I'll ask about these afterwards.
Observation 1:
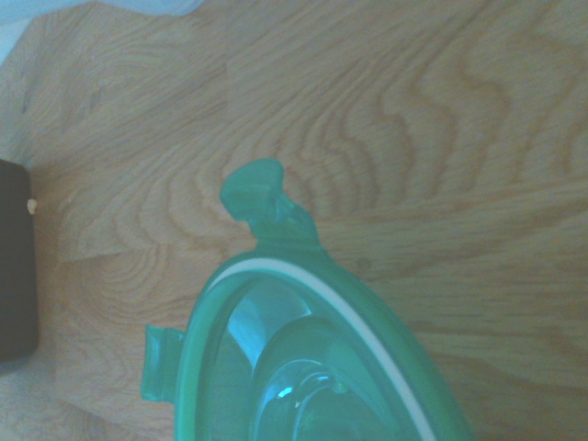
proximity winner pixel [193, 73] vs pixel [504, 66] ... pixel [504, 66]
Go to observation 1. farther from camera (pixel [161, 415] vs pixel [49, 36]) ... pixel [49, 36]
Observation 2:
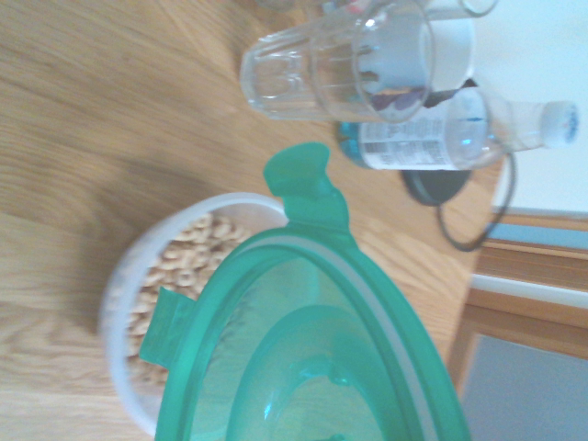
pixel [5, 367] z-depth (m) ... 0.338
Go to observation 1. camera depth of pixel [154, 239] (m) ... 0.321
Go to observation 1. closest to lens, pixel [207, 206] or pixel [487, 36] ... pixel [487, 36]
